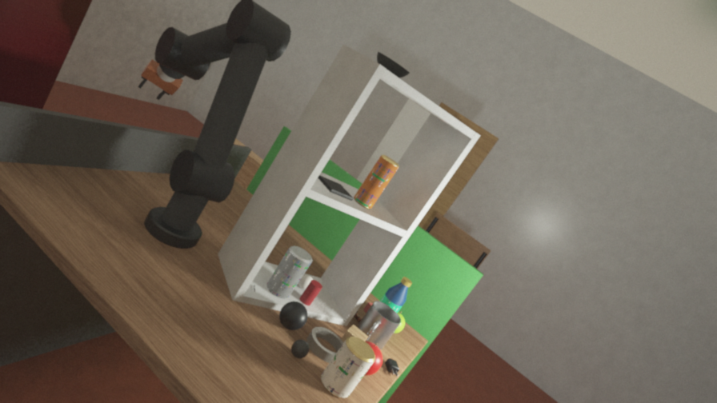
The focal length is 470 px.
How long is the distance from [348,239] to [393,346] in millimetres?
332

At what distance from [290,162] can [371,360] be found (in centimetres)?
47.3

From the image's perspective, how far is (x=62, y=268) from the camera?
88.5 centimetres

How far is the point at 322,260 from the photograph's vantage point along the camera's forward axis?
1.59 meters

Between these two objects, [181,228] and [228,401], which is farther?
[181,228]

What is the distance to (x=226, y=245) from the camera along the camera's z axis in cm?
120.2

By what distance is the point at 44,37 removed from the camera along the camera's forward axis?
1.44m

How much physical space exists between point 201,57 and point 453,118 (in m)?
0.67

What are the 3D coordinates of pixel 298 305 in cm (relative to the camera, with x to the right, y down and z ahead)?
(-13.9, 24.2, 109.0)

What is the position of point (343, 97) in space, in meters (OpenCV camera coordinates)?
(-0.032, -0.223, 1.005)

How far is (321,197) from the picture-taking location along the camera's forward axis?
40.95 inches

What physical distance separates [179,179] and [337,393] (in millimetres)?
599

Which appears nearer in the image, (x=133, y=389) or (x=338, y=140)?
(x=338, y=140)

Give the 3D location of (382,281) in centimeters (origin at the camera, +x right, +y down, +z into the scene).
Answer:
(9.1, 29.9, 173.6)

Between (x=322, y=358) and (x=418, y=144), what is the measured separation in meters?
0.61

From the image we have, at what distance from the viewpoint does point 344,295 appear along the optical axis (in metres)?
1.30

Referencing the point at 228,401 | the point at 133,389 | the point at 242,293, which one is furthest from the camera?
the point at 133,389

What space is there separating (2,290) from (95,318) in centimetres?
43.4

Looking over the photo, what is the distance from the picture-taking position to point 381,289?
173.8 cm

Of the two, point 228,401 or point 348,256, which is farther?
point 348,256

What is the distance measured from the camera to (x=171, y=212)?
112.7cm

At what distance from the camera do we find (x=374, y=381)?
112.1 cm

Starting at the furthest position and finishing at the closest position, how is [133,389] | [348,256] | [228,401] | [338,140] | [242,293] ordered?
[133,389]
[348,256]
[242,293]
[338,140]
[228,401]
